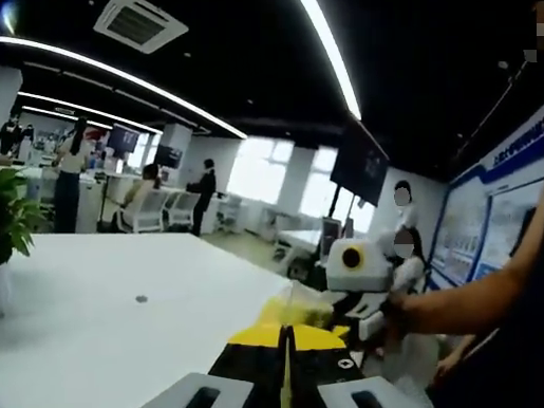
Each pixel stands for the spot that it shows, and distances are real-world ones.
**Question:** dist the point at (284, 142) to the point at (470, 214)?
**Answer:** About 416.6 centimeters, straight-line.

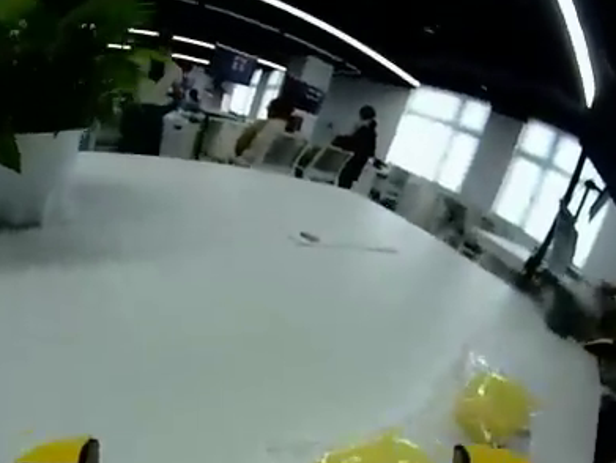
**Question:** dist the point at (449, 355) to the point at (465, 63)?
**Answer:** About 446.2 centimeters, straight-line.

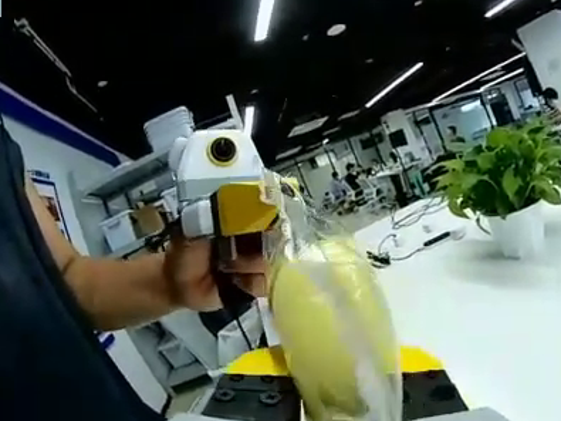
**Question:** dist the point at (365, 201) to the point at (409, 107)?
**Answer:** About 228.4 centimeters, straight-line.

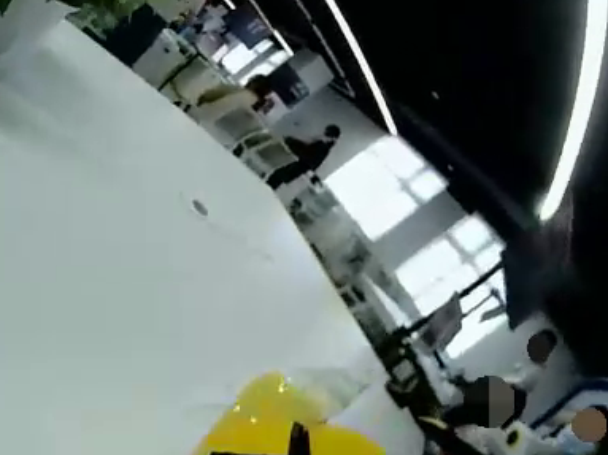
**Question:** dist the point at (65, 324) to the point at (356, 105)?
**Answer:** About 629.3 centimeters, straight-line.

